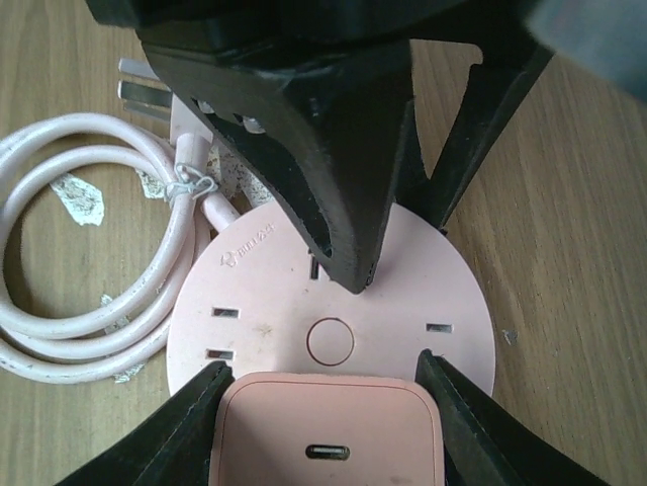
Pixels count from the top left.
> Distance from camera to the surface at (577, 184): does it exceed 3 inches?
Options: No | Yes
Yes
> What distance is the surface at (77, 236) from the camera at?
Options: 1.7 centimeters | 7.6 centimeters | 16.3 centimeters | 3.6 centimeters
16.3 centimeters
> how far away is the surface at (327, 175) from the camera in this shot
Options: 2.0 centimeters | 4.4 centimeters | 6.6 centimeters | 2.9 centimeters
6.6 centimeters
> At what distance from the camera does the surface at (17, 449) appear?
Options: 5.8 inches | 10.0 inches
5.8 inches
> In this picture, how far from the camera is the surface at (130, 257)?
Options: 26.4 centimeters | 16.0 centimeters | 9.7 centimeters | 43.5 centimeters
16.0 centimeters
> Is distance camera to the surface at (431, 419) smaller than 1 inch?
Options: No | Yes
No
